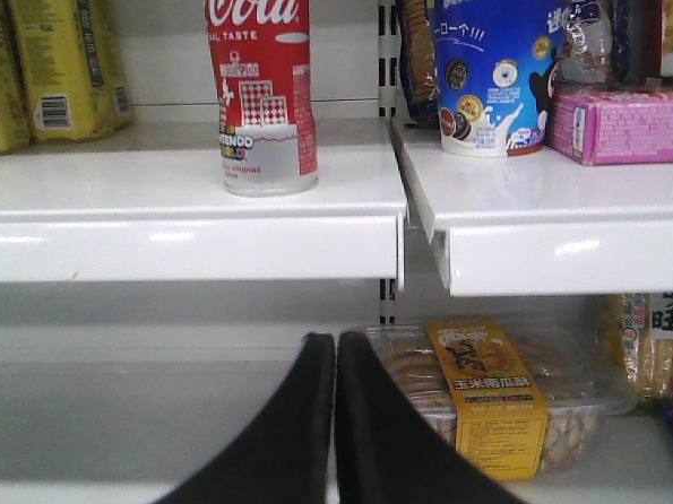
nearer the camera, the blue cup located at x=494, y=66 or the coke located at x=264, y=93: the coke
nearer the camera, the spot at pixel x=252, y=250 or the spot at pixel x=482, y=347: the spot at pixel x=252, y=250
nearer the camera, the pink box located at x=620, y=122 or the spot at pixel x=607, y=274: the spot at pixel x=607, y=274
nearer the camera, the spot at pixel x=387, y=62 or the spot at pixel x=666, y=106: the spot at pixel x=666, y=106
nearer the camera, the spot at pixel x=98, y=385 or the spot at pixel x=611, y=137: the spot at pixel x=611, y=137
d(the blue cup located at x=494, y=66, the coke located at x=264, y=93): 14.7 centimeters
